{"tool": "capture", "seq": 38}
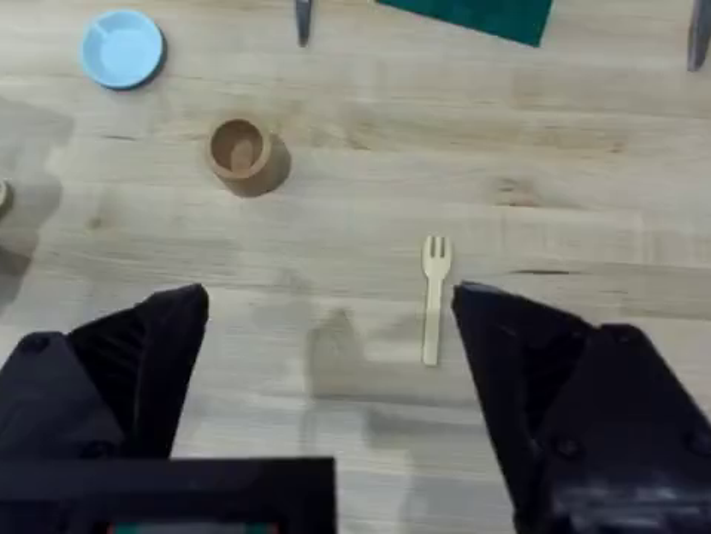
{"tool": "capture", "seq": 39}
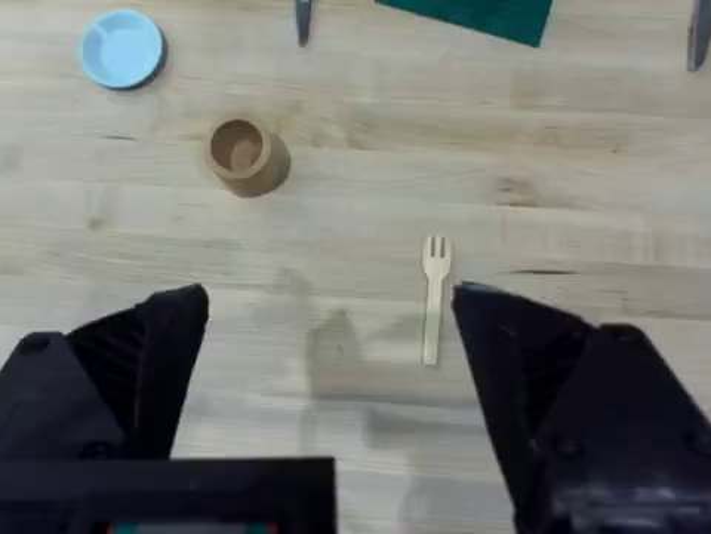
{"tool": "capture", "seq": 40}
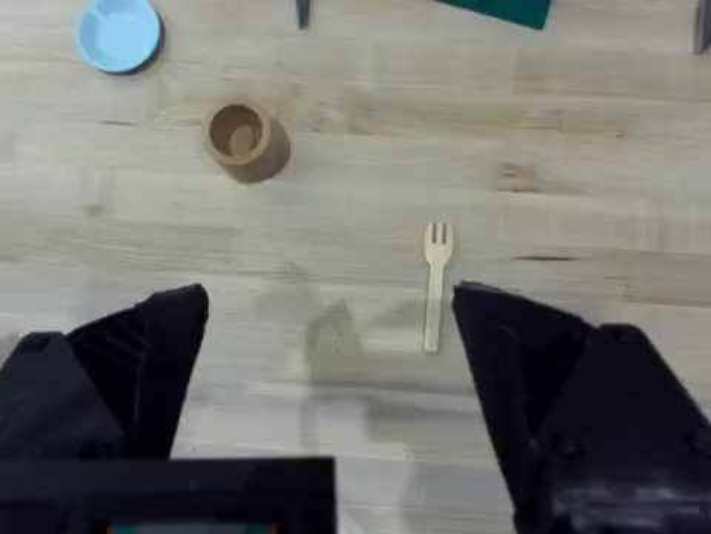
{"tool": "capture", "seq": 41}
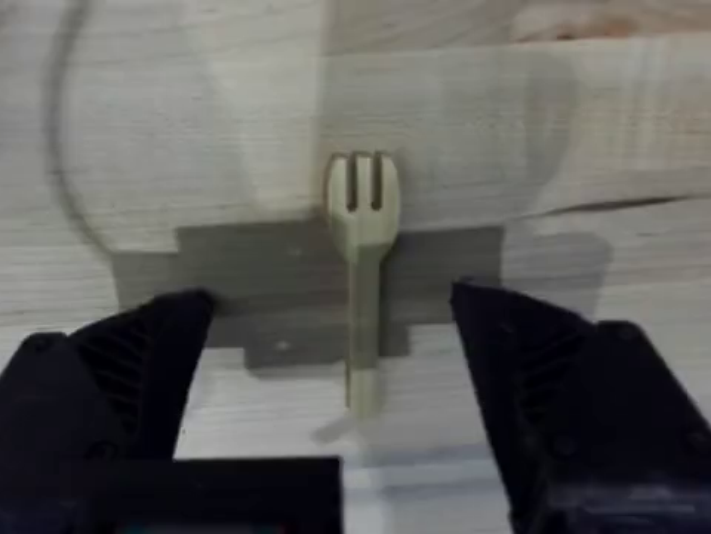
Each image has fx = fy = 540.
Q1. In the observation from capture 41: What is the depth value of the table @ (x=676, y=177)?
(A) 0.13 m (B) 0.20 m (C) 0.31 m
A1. (B)

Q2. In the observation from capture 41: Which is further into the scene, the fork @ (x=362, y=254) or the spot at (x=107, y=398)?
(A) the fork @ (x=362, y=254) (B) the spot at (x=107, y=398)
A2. (A)

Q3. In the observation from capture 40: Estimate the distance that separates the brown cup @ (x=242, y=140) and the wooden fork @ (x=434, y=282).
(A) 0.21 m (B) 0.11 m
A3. (A)

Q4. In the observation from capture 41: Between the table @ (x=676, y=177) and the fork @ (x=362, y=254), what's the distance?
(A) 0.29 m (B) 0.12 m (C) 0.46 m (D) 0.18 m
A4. (B)

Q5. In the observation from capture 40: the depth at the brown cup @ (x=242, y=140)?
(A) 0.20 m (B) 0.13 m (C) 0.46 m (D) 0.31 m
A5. (C)

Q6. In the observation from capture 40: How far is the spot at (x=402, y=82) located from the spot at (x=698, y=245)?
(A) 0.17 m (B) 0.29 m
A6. (B)

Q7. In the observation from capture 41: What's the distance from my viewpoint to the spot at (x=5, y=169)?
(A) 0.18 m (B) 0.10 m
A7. (A)

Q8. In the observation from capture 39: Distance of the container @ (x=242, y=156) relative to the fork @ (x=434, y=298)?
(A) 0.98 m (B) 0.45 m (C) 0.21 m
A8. (C)

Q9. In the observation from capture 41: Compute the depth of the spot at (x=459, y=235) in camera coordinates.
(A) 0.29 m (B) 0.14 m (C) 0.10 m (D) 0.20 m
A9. (D)

